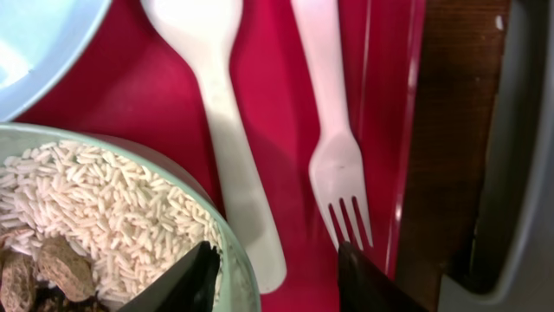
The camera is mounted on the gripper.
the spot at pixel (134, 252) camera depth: 4.0 inches
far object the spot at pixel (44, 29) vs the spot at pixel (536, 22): The spot at pixel (536, 22)
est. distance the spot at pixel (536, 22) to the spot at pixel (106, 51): 6.7 inches
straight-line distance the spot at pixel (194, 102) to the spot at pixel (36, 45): 2.1 inches
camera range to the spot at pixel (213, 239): 4.1 inches
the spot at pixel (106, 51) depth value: 3.9 inches
